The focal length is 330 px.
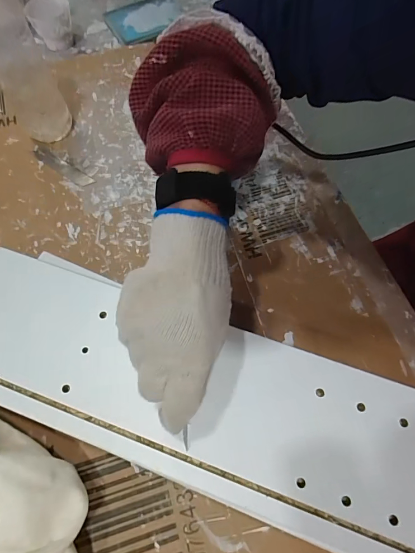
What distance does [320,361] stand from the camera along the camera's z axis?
264mm

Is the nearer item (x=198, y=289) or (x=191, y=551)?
(x=198, y=289)

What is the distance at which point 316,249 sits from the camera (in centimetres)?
35.8

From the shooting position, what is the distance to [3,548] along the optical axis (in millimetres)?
221

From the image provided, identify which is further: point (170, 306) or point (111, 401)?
point (111, 401)

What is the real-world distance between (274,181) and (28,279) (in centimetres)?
28.7

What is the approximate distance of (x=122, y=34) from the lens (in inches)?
19.88

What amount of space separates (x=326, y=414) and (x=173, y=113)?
0.25 metres

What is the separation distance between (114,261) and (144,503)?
0.750 ft

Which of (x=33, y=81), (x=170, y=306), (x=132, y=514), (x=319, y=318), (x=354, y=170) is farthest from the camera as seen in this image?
(x=354, y=170)

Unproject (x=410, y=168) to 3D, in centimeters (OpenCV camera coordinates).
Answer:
(77.9, -41.4, 125.1)

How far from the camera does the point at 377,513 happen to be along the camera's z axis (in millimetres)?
224

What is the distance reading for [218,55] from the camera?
233 mm

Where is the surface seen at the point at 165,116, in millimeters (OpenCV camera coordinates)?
(-30, -117, 237)

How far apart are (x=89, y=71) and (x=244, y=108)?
35.2 centimetres

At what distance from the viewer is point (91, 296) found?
28.7 centimetres

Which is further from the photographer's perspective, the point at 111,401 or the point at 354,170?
the point at 354,170

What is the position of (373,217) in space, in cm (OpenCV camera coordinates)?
(65.2, -23.1, 127.6)

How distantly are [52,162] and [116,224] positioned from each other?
0.13 m

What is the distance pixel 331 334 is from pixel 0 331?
301 mm

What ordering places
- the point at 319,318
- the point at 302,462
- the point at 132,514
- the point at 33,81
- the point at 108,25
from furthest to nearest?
the point at 108,25
the point at 33,81
the point at 319,318
the point at 132,514
the point at 302,462

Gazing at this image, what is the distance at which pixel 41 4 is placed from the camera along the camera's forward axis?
469 mm

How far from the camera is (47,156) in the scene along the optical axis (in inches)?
16.43
